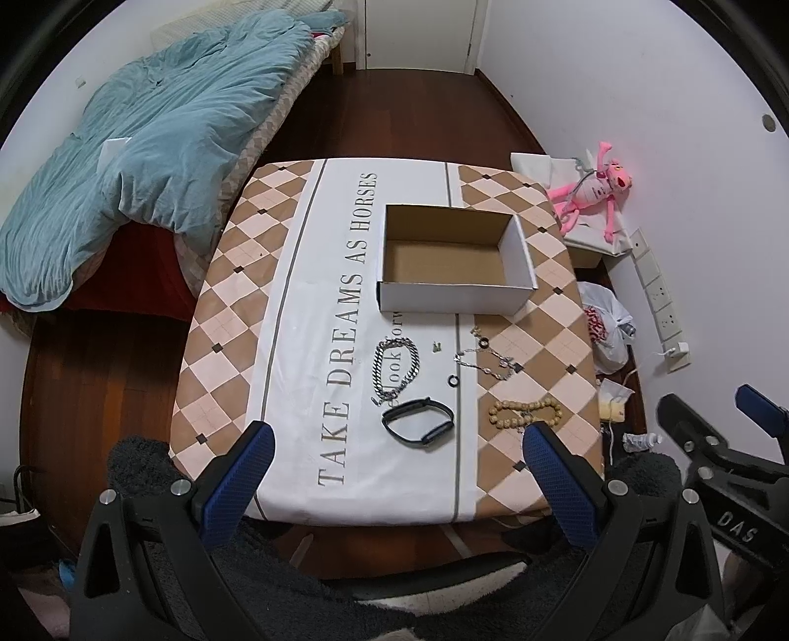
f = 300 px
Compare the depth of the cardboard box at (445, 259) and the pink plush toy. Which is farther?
pink plush toy
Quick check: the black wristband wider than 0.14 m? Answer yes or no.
no
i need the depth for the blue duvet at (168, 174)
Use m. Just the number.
0.334
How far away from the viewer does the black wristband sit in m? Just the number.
0.330
